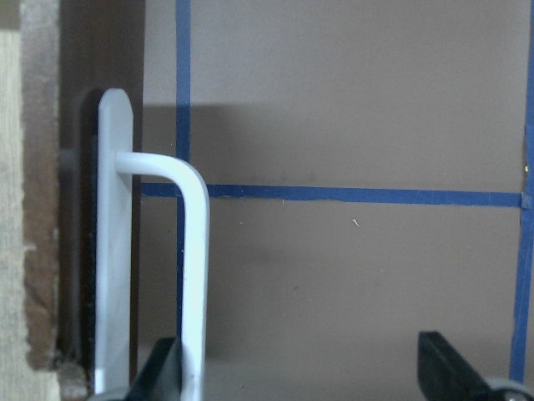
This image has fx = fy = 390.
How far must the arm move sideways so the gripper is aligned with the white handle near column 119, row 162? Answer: Looks like 0.061 meters left.
